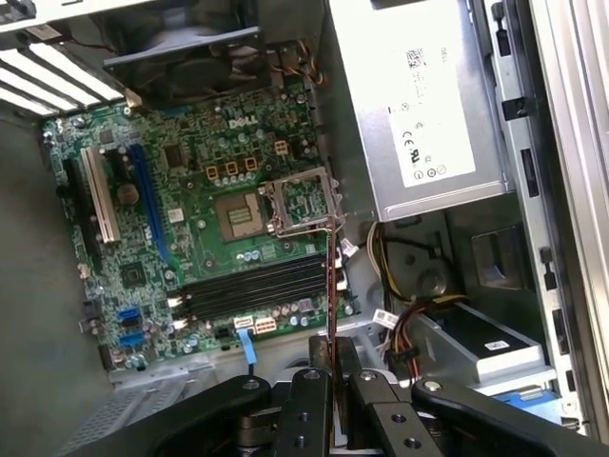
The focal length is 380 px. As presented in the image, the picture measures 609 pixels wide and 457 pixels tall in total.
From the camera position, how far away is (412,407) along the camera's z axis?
0.330ft

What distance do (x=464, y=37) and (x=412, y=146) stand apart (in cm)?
6.8

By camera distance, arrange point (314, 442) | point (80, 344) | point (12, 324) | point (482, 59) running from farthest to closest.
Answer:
point (80, 344)
point (12, 324)
point (482, 59)
point (314, 442)

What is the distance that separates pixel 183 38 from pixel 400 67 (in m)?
0.123

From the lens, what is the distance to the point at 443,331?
277 mm

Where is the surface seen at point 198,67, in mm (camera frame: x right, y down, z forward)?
(-69, -107, 241)

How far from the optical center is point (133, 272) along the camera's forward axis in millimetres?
353

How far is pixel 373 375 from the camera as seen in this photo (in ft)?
0.383

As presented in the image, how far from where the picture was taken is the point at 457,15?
0.211 m

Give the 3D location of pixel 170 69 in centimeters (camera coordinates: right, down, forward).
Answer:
(-8.5, -10.4, 23.7)

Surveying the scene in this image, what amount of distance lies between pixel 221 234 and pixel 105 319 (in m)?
0.138

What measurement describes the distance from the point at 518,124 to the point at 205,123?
25.9cm

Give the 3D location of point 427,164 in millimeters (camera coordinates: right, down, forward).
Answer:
(70, -39, 214)

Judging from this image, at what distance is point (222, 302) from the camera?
1.158 feet

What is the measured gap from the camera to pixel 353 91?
0.211m

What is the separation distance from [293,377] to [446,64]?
0.191 meters

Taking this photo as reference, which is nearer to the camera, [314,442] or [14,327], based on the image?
[314,442]

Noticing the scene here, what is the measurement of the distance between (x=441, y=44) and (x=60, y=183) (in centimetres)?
34.1

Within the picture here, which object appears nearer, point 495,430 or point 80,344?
point 495,430

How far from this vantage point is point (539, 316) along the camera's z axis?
219 millimetres

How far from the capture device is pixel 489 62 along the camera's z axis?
209 mm

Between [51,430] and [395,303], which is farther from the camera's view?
[395,303]

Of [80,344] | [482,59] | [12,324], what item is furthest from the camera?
[80,344]
